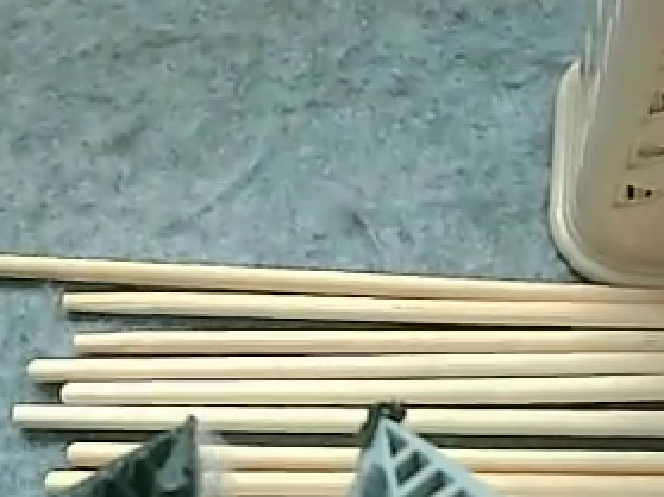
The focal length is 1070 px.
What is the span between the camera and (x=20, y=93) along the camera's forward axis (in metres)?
0.300

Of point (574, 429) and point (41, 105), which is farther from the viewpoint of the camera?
point (41, 105)

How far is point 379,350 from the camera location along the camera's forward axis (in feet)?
0.818

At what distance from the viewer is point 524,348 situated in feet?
0.812

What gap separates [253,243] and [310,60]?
0.061 m

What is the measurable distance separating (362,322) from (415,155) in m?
0.051

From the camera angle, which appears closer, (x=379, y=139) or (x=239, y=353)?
(x=239, y=353)

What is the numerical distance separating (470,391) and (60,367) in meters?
0.095

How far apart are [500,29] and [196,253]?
0.346 ft

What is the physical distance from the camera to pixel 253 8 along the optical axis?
0.312 m

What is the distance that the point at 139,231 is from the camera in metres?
0.273

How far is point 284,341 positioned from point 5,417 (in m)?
0.069

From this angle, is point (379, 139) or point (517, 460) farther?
point (379, 139)

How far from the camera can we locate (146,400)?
24.5 centimetres

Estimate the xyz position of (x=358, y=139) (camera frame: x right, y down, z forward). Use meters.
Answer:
(0.007, -0.029, 0.285)

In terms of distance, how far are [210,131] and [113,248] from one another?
0.043 meters

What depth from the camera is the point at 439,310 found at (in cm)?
25.2

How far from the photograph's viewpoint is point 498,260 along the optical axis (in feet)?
0.865

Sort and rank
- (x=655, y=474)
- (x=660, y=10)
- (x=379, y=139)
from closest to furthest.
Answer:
(x=660, y=10), (x=655, y=474), (x=379, y=139)

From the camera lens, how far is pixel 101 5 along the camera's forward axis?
31.6 centimetres

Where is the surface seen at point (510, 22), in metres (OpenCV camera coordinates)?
(0.048, -0.062, 0.303)

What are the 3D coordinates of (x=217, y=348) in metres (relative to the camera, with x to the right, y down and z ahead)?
(-0.027, 0.024, 0.251)

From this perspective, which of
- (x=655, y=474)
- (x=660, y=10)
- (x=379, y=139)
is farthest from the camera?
(x=379, y=139)
